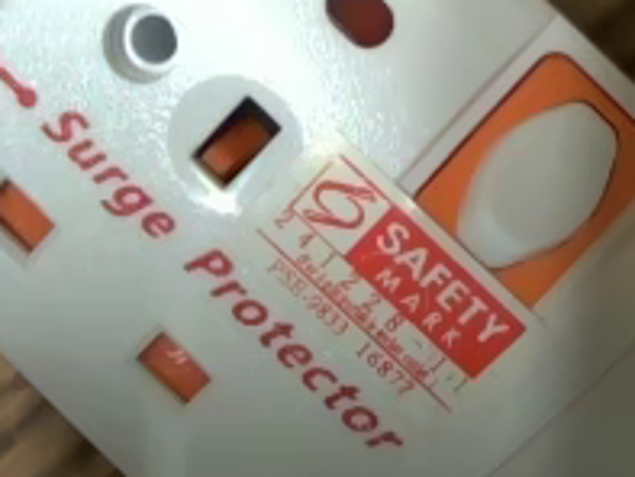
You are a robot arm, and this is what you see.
The point at x=27, y=443 sits 14 cm from the camera.
The depth of the point at x=262, y=317 is 10 cm.
The distance between the lens and the point at x=59, y=111 is 10 cm.
The point at x=256, y=207 sits 10 cm from the camera.
From the lens, the point at x=298, y=101 is about 10 cm away.
Relative to the camera, the point at x=398, y=307 sits at a depth of 10 cm.
